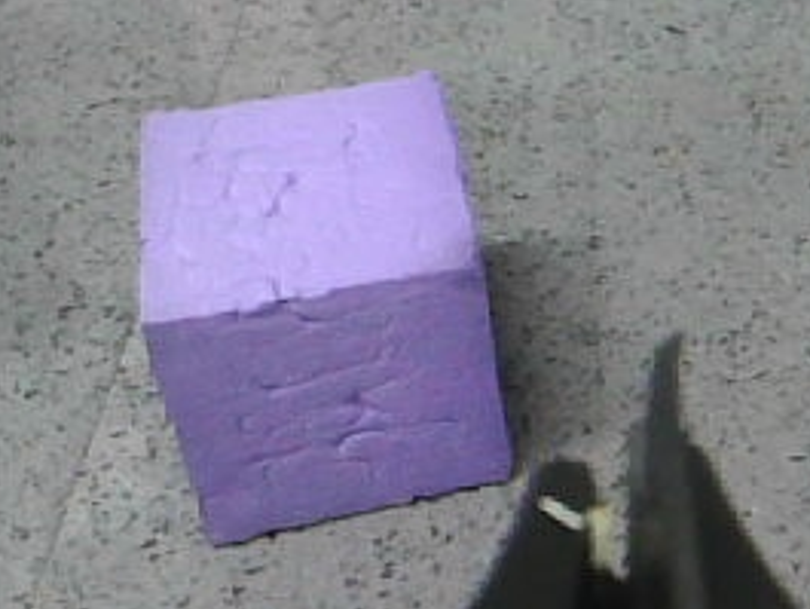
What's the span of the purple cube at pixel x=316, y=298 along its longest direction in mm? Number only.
81

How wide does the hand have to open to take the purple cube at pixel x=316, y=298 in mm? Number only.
57

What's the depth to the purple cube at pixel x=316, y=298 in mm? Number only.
257

